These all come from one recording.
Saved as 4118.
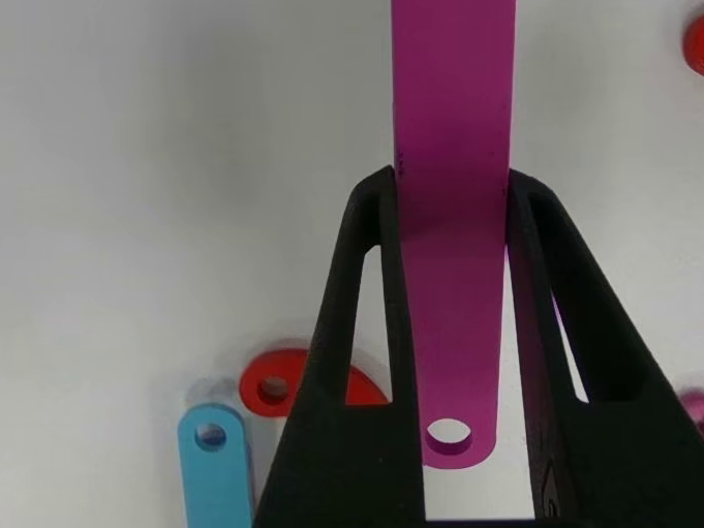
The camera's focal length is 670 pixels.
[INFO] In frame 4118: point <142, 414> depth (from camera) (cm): 22.1
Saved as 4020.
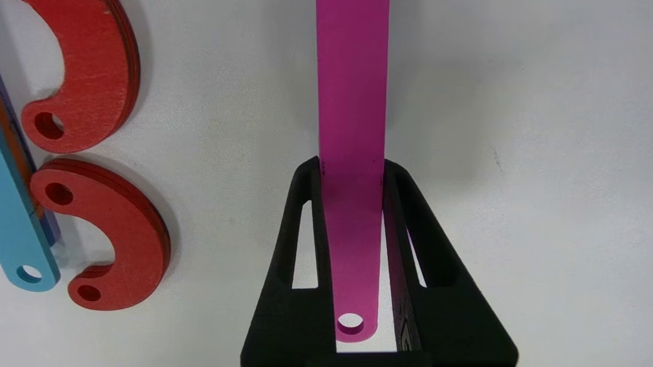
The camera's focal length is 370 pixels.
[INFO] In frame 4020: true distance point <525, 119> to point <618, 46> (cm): 3.4
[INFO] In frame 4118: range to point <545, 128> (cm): 18.9
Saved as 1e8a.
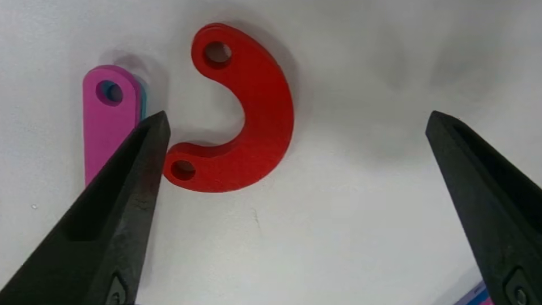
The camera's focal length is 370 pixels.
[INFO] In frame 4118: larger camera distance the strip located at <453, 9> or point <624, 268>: point <624, 268>
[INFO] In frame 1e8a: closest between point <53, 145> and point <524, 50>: point <524, 50>
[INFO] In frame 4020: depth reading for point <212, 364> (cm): 19.1
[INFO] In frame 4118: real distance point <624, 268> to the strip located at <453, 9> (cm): 11.9
